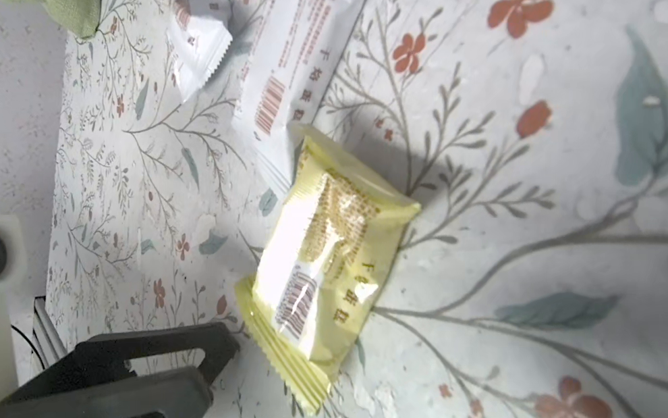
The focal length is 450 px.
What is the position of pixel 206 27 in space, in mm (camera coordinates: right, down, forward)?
(-64, -84, 219)

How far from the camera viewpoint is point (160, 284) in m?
0.292

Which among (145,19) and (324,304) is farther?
(145,19)

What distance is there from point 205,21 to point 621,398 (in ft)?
0.688

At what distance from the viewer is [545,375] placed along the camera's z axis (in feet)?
0.391

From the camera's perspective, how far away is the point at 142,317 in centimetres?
31.5

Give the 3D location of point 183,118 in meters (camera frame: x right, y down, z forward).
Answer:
(-0.095, -0.053, 0.275)

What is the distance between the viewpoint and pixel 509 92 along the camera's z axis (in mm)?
128

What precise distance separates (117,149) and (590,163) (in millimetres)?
357

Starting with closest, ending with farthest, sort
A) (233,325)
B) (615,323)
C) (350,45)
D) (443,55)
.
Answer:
(615,323) → (443,55) → (350,45) → (233,325)

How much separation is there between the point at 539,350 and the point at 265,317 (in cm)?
8.9

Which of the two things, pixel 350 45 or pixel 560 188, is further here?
pixel 350 45

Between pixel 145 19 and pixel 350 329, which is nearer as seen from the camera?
pixel 350 329

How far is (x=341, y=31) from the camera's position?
16.7 centimetres

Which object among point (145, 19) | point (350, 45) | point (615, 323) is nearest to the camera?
point (615, 323)

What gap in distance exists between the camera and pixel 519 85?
0.126 meters

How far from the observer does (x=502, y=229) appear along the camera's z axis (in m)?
0.128

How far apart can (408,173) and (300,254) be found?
0.044 meters

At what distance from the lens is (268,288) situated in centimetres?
16.3

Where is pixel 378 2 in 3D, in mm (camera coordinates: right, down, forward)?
(15, -68, 163)

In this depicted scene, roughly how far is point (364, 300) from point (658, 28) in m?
0.101

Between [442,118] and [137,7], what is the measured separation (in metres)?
0.302

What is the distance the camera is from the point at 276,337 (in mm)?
162
